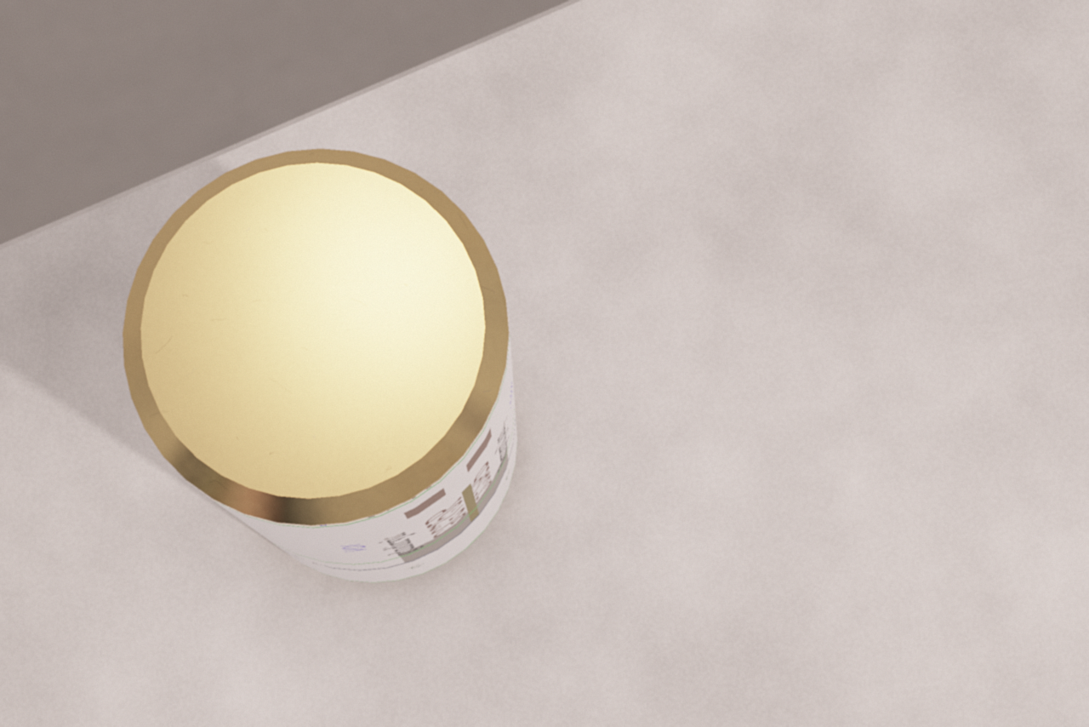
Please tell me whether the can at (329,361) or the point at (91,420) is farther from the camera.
the point at (91,420)
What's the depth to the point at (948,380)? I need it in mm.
around 419mm
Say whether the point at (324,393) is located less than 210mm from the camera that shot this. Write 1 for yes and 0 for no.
0
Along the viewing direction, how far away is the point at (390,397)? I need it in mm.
around 294mm
